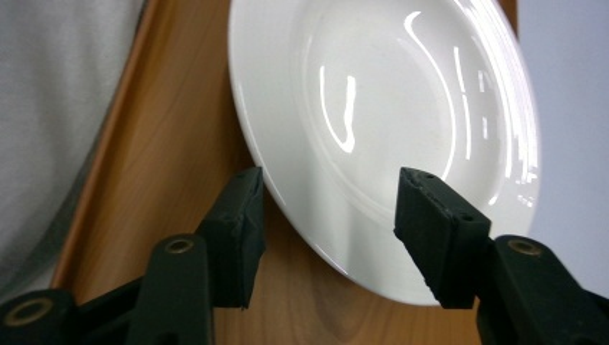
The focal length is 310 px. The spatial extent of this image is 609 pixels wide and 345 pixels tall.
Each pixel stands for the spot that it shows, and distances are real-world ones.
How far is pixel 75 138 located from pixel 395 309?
16.9cm

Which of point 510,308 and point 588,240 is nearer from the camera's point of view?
point 510,308

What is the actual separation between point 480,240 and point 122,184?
0.396 feet

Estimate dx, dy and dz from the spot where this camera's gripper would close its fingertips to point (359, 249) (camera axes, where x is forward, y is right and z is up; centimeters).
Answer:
(2.0, 1.5, -2.6)

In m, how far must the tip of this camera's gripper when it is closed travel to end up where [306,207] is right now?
0.016

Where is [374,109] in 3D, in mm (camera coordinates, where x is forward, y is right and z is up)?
(185, 42, 37)

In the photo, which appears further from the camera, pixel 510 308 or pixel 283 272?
pixel 283 272

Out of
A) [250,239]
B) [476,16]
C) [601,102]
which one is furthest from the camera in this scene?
[601,102]

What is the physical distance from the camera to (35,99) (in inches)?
4.10

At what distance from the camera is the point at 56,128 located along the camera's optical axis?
0.109m

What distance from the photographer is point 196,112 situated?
138 mm

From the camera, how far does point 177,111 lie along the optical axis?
0.440 ft

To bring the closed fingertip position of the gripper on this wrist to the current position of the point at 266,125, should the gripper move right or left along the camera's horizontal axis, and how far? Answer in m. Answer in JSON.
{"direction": "left", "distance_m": 0.023}

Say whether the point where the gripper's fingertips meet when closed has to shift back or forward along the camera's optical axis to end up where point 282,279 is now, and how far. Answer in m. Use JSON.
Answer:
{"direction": "forward", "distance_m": 0.030}

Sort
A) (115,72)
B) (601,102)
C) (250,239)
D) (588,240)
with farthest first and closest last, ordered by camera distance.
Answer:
(601,102) > (588,240) > (115,72) > (250,239)

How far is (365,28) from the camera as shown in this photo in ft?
0.611

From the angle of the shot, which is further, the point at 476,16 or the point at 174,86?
the point at 476,16

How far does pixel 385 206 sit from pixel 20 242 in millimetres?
156

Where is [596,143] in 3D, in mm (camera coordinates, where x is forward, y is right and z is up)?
(340, 321, 32)

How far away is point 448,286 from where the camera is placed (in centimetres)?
7.5

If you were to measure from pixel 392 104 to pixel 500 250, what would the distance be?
14.2 centimetres

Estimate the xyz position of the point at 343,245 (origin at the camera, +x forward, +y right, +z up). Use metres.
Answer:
(0.129, 0.017, -0.030)

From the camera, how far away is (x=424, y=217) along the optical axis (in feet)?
0.273

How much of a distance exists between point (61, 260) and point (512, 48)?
27.0 cm

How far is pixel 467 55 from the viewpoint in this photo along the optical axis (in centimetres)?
20.3

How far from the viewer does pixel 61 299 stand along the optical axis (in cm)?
5.4

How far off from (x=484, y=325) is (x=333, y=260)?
0.206ft
